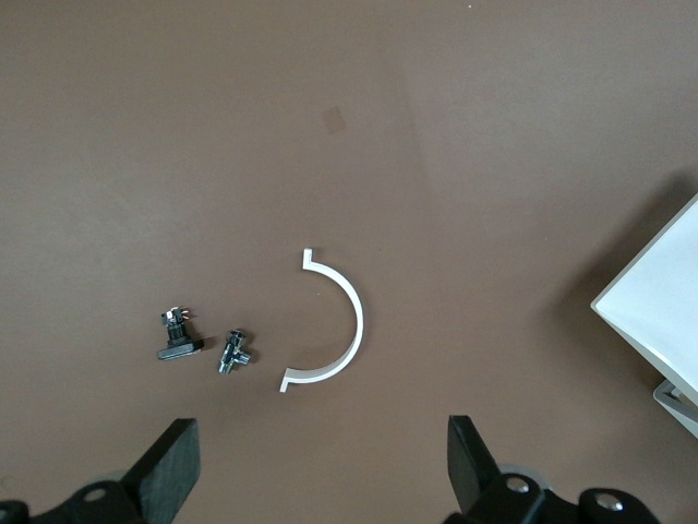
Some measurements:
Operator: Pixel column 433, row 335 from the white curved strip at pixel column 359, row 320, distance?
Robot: around 10.4cm
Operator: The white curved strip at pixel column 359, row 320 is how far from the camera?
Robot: around 56.2cm
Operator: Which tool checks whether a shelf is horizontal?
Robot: A spirit level
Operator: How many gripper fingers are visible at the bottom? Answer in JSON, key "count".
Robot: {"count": 2}
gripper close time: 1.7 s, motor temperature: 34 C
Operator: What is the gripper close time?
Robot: 1.7 s
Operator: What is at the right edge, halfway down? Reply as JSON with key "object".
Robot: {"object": "white box-like object"}
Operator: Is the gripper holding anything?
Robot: No, the gripper isn't holding anything.
